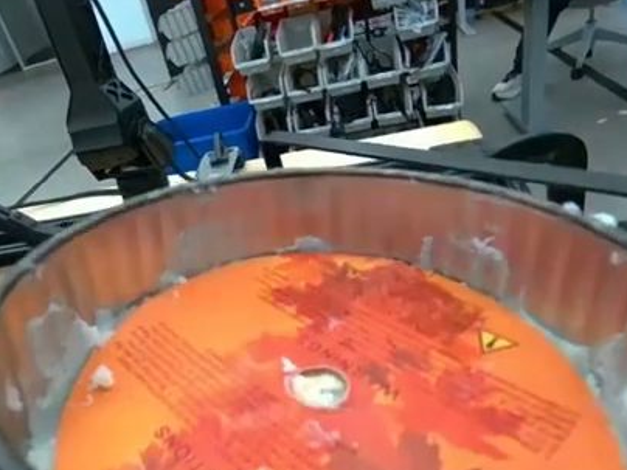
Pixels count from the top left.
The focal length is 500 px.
Is distance camera to pixel (598, 115) smaller than 2m? -> No.
camera to pixel (228, 34) distance pls
In metres, please. -> Looks like 2.45m.
dist pixel (228, 34) to pixel (359, 106)? In metres, please. -> Looks like 0.74m.
Say the depth of pixel (530, 59). In metres, please. -> Roughly 2.45m.
Which is nearest the camera out of pixel (269, 11) and pixel (188, 34)? -> It looks like pixel (269, 11) is nearer.
Checking: how far is pixel (530, 59) from pixel (598, 115)? In metres, please. -> About 0.56m.
